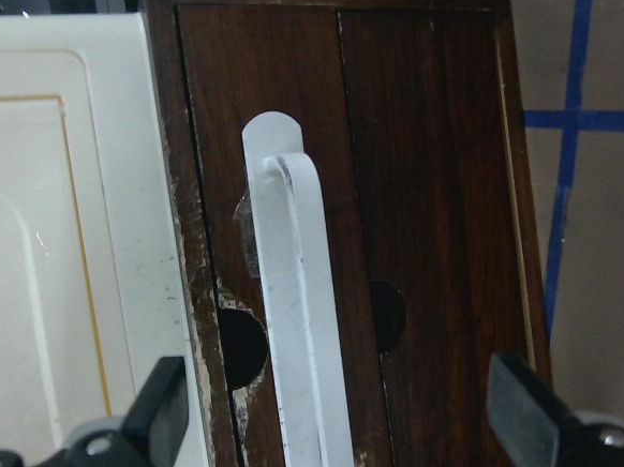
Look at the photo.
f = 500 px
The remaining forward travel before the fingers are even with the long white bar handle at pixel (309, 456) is 2.5in.
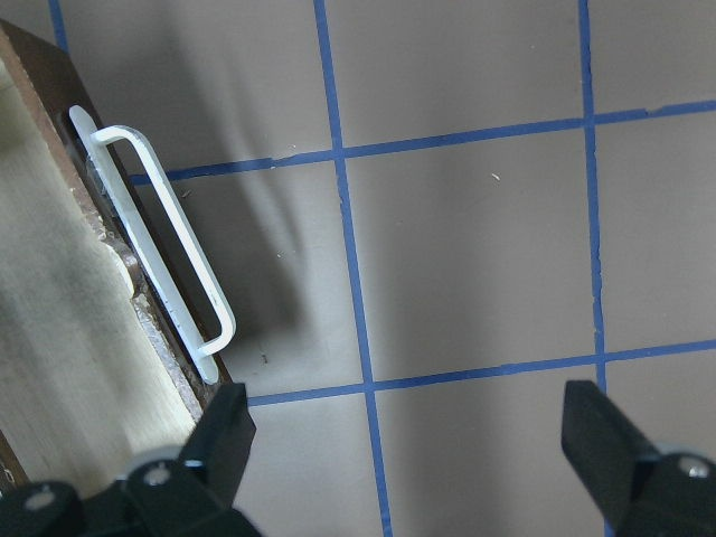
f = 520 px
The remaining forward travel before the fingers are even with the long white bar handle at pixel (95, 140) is 7.7in.
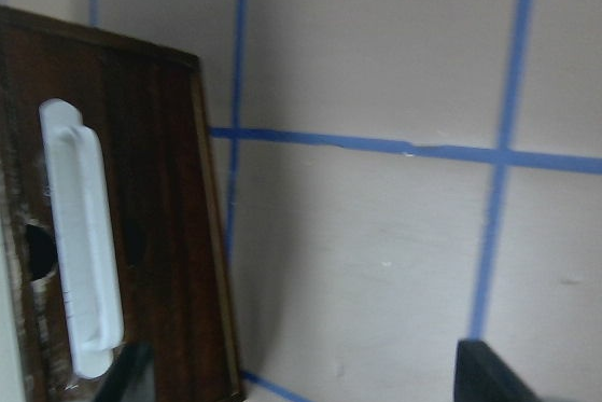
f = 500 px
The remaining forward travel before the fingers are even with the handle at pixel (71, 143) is 8.5in.
